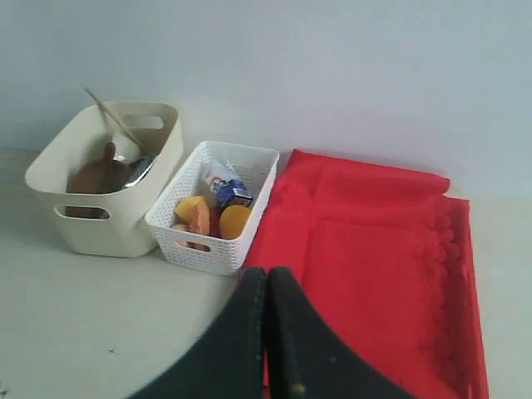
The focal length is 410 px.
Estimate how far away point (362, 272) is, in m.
0.590
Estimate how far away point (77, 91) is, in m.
0.754
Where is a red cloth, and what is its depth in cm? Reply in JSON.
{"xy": [371, 247], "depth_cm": 62.5}
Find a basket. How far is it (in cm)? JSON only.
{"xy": [255, 164], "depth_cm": 72.2}
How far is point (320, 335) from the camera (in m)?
0.081
